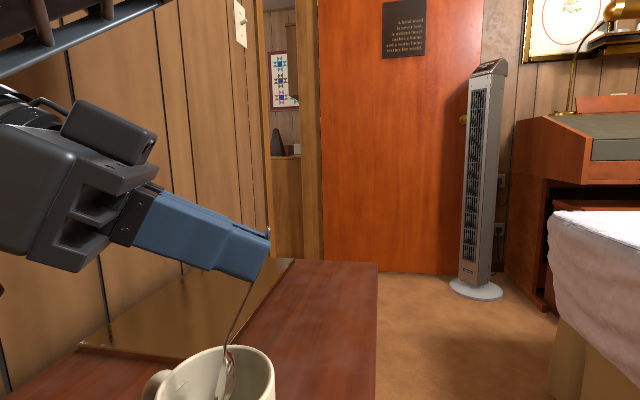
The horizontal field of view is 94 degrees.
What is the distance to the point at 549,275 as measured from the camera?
5.091 feet

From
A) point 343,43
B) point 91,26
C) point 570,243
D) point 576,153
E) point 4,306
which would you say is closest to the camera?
point 91,26

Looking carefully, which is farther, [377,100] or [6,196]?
[377,100]

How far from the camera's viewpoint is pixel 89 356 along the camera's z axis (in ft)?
1.264

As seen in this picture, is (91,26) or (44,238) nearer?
(44,238)

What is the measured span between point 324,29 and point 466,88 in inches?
36.64

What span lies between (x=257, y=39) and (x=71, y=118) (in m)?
0.984

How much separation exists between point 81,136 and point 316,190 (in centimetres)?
195.3

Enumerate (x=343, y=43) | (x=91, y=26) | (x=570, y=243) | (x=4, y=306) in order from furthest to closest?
1. (x=343, y=43)
2. (x=570, y=243)
3. (x=4, y=306)
4. (x=91, y=26)

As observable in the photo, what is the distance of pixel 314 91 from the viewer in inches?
78.34

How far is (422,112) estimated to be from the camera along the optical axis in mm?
1838

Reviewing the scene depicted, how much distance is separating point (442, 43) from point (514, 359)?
5.404ft

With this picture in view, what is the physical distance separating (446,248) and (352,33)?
4.835 feet

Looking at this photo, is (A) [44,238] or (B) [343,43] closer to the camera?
(A) [44,238]

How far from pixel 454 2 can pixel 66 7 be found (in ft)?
6.666

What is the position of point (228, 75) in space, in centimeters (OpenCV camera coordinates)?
(-25.1, -34.2, 82.6)

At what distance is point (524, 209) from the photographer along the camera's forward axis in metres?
1.720

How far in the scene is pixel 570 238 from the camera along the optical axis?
0.815 metres

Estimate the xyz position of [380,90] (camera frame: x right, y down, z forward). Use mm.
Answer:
(375, -678, 1864)

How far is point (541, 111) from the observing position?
182.7 centimetres

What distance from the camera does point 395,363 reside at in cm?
120.3

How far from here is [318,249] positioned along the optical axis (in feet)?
7.134

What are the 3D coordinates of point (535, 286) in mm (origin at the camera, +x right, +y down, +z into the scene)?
(1165, 468, 1627)
